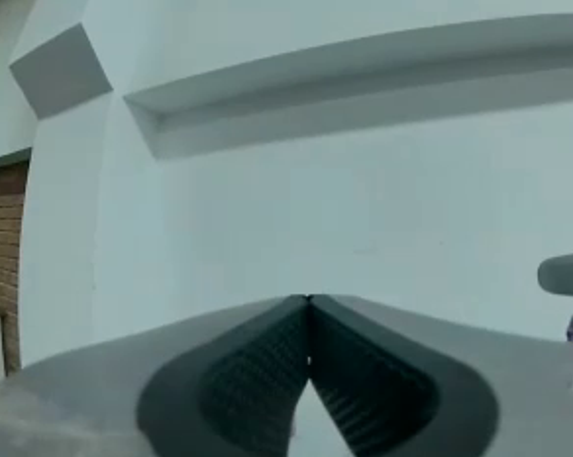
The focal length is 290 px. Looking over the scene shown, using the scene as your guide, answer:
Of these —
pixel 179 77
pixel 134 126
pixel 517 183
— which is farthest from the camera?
pixel 134 126

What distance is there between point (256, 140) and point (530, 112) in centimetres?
69.4

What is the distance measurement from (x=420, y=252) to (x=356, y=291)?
0.535ft

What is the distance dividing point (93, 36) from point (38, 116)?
414 millimetres

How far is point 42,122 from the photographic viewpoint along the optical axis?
2.526 ft

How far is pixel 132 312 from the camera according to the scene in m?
0.731

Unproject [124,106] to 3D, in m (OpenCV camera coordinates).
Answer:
(-0.450, -0.309, 0.702)

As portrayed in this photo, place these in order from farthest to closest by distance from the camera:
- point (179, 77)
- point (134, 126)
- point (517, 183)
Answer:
point (134, 126), point (179, 77), point (517, 183)

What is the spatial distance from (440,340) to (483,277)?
2.074 ft

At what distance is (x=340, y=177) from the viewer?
672mm

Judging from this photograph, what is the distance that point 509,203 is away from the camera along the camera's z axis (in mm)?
559

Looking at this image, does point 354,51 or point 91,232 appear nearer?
point 354,51

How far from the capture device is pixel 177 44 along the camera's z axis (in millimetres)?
644

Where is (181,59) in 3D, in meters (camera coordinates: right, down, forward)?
(-0.274, -0.411, 0.637)

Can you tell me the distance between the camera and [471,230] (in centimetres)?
58.6

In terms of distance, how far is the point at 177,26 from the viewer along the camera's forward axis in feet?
2.131

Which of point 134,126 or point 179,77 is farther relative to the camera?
point 134,126

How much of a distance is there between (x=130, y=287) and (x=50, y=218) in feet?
0.979

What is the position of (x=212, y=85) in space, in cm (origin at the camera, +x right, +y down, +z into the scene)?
(-19.3, -35.5, 67.6)

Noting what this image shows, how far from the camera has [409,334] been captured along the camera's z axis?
0.081 m

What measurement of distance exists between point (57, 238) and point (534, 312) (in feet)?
3.737

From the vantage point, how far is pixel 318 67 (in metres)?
0.616

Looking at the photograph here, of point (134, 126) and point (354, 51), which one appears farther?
point (134, 126)
